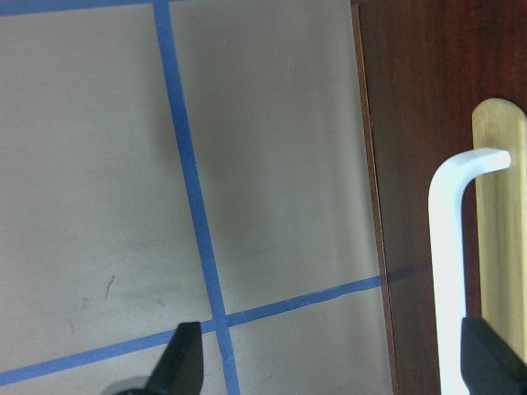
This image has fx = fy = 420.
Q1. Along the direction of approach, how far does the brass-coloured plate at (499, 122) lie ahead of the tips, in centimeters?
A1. 2.2 cm

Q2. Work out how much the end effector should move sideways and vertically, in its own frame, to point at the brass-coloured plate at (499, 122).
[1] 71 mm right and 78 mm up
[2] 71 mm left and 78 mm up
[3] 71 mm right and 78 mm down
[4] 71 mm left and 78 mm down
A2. 1

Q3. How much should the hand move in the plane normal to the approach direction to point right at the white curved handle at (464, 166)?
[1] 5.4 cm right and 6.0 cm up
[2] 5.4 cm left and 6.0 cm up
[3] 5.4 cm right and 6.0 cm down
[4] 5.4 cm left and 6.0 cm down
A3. 1

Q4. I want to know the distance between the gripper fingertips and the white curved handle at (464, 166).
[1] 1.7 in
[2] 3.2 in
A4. 2

